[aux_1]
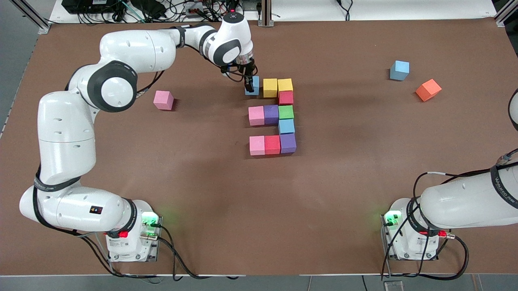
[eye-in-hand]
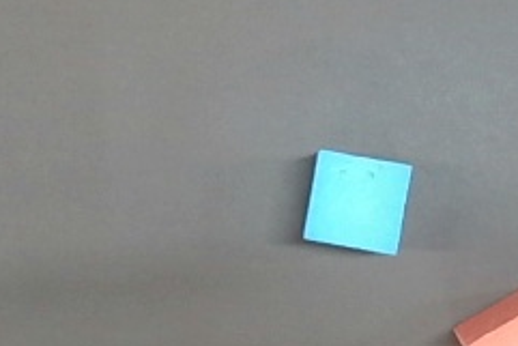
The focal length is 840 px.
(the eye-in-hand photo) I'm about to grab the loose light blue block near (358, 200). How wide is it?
2.5 inches

